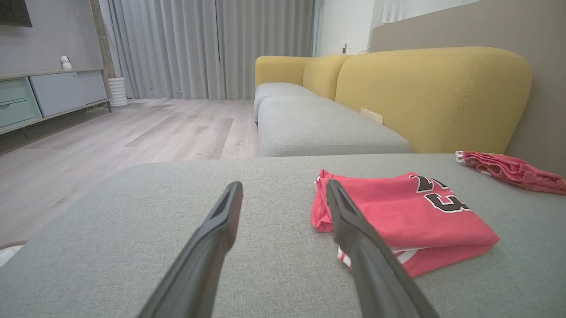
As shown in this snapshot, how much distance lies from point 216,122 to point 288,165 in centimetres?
197.2

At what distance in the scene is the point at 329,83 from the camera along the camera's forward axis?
1802mm

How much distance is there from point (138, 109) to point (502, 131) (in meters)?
3.442

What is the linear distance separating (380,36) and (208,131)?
161.7 centimetres

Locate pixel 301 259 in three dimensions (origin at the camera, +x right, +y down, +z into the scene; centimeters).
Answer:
(2.2, 10.8, 25.2)

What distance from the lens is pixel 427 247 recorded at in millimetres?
240

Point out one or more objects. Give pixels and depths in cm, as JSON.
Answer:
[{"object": "garment", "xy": [407, 216], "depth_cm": 27.2}]

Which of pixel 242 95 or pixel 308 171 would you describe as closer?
pixel 308 171

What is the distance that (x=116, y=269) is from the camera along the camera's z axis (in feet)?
0.769

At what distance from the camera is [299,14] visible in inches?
131.00

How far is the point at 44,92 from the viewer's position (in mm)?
1648

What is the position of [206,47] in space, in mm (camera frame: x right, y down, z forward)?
(-1201, -1909, 3352)

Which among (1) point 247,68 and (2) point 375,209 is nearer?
(2) point 375,209

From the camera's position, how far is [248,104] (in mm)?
3310

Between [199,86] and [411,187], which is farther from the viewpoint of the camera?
[199,86]

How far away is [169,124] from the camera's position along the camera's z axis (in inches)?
85.25

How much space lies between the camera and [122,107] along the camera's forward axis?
9.388ft

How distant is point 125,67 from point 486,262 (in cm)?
442.5
